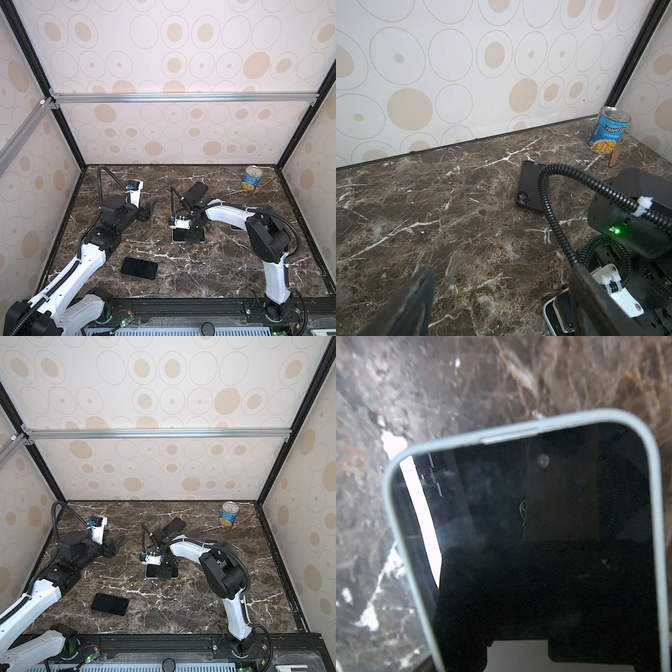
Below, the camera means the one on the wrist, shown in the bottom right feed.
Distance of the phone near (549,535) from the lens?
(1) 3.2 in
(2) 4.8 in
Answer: 1
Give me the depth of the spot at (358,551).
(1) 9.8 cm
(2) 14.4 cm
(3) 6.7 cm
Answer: 1
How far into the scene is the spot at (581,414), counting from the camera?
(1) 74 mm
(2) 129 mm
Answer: 1
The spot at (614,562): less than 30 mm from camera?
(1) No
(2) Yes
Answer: 1
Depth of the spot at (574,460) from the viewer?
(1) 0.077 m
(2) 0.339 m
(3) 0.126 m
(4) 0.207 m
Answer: 1
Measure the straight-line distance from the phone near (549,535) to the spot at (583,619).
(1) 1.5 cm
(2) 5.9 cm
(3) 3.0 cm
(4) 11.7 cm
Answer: 3
